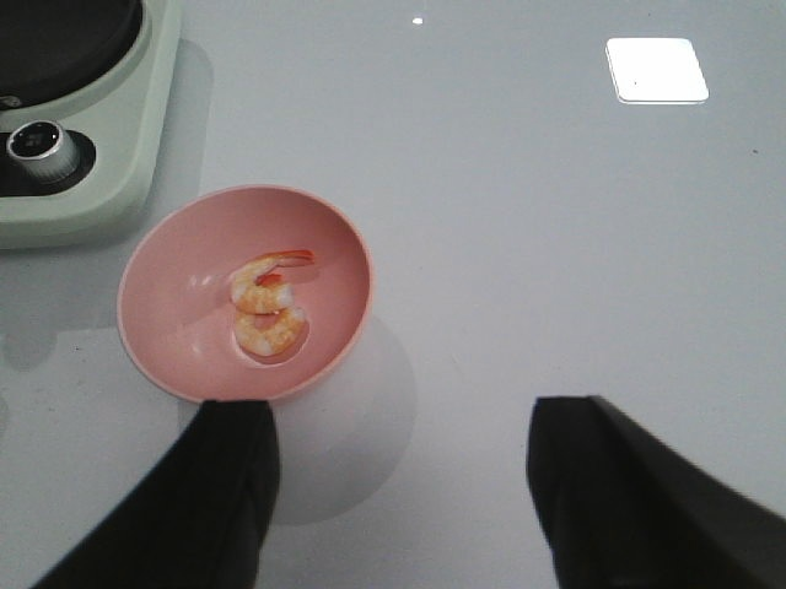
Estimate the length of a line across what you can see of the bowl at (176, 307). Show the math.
Real size ≈ 13.1 cm
Edge pixels: (118, 297), (371, 288)
Size in pixels = √((371 - 118)² + (297 - 288)²) = 253 px
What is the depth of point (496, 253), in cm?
40.0
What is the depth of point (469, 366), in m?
0.360
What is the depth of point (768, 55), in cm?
49.3
